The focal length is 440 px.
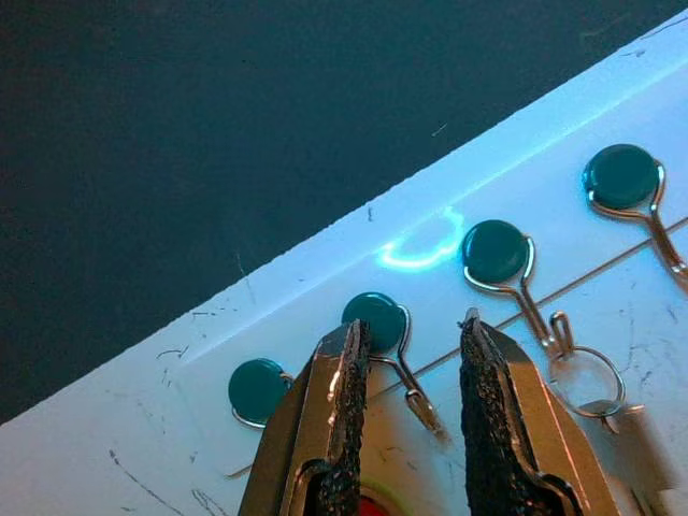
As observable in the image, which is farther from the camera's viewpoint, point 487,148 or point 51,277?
point 51,277

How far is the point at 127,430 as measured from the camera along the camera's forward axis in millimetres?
154

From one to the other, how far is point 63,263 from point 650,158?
20.7 centimetres

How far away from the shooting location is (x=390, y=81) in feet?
0.511

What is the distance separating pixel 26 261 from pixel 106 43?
9.5cm

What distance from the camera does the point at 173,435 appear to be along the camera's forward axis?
150 mm

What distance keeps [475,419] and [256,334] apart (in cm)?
8.5

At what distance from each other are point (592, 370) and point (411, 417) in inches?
2.18

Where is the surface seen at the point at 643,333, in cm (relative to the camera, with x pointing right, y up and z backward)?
(8.6, -2.3, -12.7)

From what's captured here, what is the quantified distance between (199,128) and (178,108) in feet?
0.043

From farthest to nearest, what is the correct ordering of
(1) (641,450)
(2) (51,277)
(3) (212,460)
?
(2) (51,277)
(3) (212,460)
(1) (641,450)

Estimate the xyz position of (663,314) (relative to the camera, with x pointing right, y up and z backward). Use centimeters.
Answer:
(9.2, -1.7, -12.7)

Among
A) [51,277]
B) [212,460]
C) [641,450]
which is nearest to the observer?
[641,450]

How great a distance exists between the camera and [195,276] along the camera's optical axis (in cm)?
15.8

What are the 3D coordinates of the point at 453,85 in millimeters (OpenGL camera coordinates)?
(36, 59, -151)

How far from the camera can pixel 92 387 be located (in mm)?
159

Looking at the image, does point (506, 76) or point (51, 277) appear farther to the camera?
point (51, 277)

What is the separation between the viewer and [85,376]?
0.526 ft

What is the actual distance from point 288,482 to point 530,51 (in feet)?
0.492

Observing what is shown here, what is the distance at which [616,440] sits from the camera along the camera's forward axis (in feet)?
0.405

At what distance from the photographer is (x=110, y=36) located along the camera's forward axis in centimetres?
18.2

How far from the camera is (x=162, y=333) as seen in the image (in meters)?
0.157
